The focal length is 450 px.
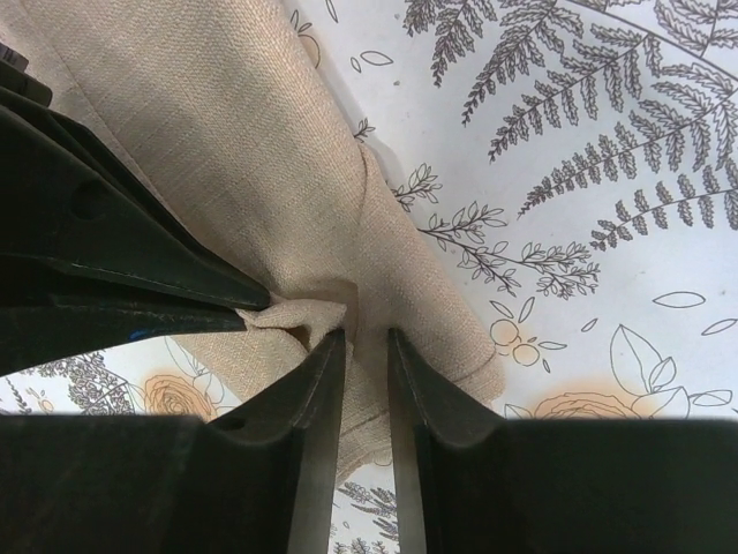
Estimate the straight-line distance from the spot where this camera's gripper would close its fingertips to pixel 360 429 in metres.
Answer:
0.04

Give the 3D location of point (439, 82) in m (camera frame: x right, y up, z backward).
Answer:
(0.019, 0.055, -0.124)

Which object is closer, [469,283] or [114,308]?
[114,308]

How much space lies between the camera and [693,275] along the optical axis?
0.12 meters

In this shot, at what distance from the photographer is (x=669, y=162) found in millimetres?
115

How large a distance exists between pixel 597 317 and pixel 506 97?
0.07 metres

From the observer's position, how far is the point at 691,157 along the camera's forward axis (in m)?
0.11

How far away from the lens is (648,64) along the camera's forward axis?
0.11 metres

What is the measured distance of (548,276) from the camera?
135 millimetres

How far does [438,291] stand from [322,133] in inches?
2.30

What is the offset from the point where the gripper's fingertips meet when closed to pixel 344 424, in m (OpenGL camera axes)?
(-0.008, -0.032, -0.013)

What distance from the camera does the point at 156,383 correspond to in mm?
208

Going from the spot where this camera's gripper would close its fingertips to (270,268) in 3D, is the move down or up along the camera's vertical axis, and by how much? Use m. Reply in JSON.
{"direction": "up", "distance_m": 0.024}

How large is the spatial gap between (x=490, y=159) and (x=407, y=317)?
54mm

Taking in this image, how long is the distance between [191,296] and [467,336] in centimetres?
8.3

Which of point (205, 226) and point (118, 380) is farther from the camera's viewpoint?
point (118, 380)

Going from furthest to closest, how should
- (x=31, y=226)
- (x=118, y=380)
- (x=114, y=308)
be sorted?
(x=118, y=380) → (x=114, y=308) → (x=31, y=226)

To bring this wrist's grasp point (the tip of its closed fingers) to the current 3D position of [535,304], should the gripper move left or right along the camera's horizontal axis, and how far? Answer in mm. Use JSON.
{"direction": "right", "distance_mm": 53}

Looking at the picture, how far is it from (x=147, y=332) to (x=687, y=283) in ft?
0.48

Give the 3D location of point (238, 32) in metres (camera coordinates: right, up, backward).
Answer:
(-0.036, 0.069, -0.124)

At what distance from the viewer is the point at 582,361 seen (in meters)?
0.14

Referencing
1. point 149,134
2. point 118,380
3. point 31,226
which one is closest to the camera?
point 31,226

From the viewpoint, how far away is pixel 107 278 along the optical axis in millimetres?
96

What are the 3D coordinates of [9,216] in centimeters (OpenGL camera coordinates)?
(-5.5, 1.0, -6.9)

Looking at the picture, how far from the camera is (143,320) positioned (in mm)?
110

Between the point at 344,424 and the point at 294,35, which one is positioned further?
the point at 344,424

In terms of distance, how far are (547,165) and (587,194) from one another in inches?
0.53
